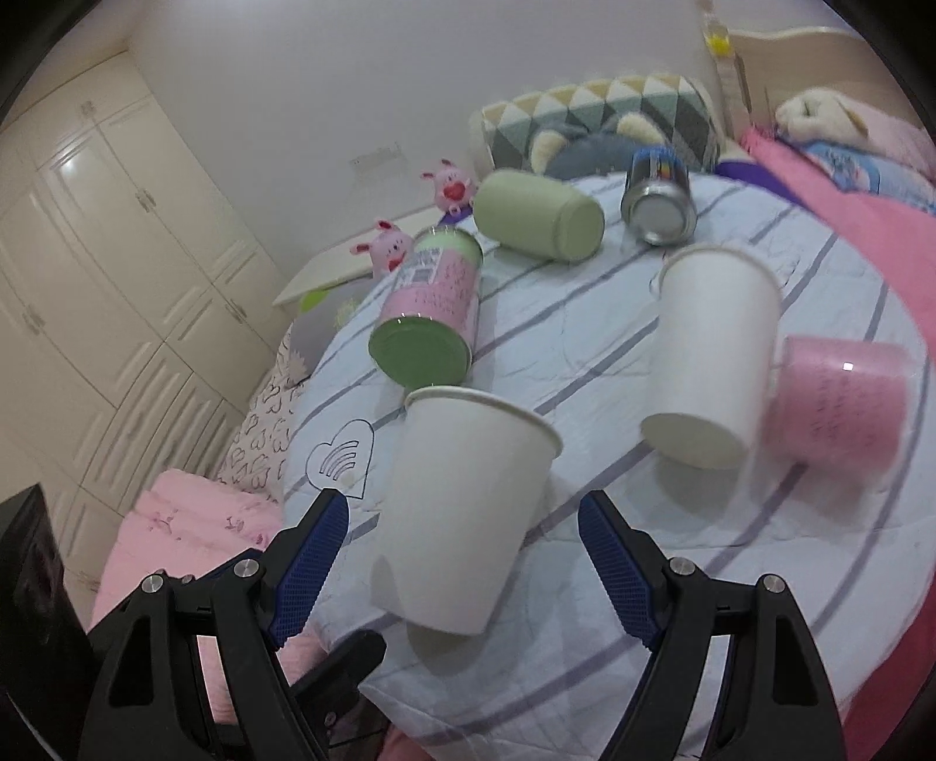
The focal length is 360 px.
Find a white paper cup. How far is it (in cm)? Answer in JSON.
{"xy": [472, 460], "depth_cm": 12.5}
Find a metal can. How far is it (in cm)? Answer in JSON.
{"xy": [658, 209], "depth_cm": 22.0}
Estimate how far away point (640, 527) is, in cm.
13.8
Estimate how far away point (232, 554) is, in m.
0.532
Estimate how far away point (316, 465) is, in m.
0.249
